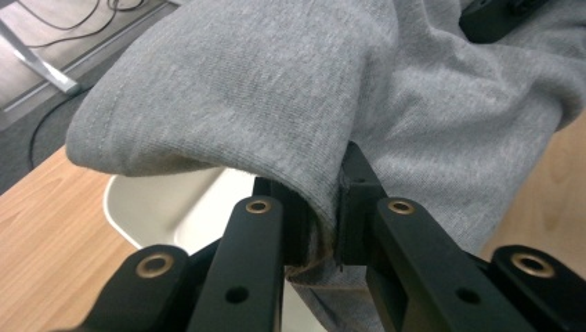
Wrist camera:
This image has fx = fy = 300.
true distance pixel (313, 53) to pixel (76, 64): 182.2 centimeters
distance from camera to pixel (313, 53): 10.0 centimeters
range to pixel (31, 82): 143.2 centimeters
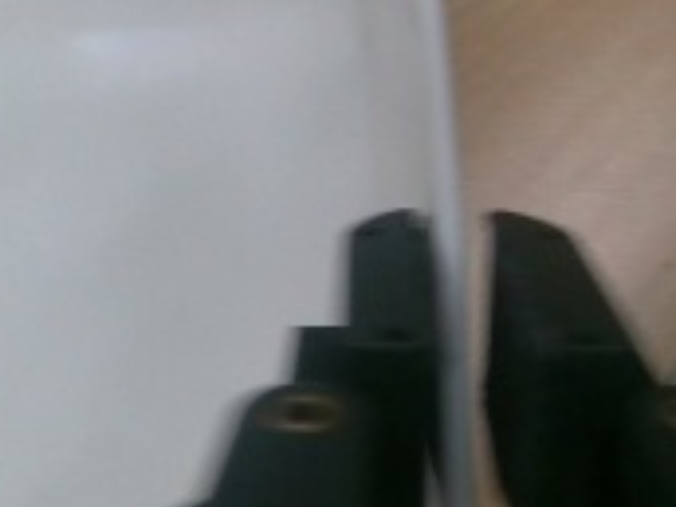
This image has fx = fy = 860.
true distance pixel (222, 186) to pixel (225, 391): 5.5 centimeters
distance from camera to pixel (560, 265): 9.7 centimeters
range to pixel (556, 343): 8.0 centimeters
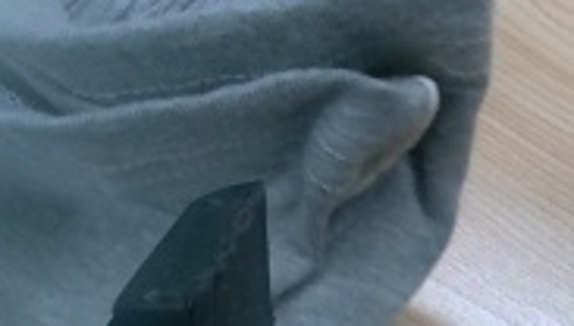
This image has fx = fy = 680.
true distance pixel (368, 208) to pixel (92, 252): 7.9 centimeters
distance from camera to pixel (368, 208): 16.6 centimeters
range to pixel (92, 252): 19.5 centimeters
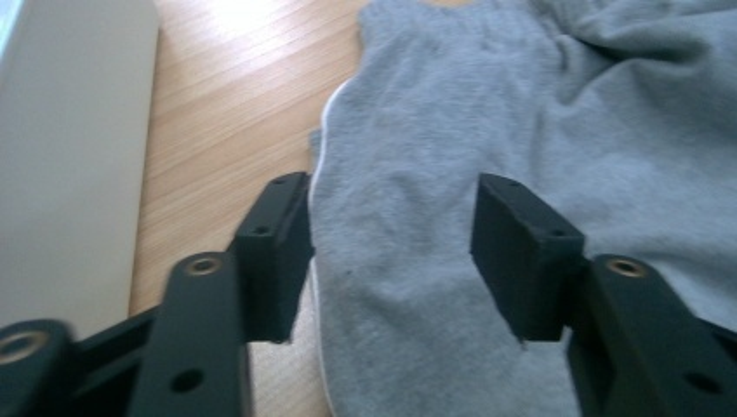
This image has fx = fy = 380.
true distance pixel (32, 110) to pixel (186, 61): 12.9 centimeters
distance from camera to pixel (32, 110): 11.2 centimeters
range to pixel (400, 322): 15.0 centimeters
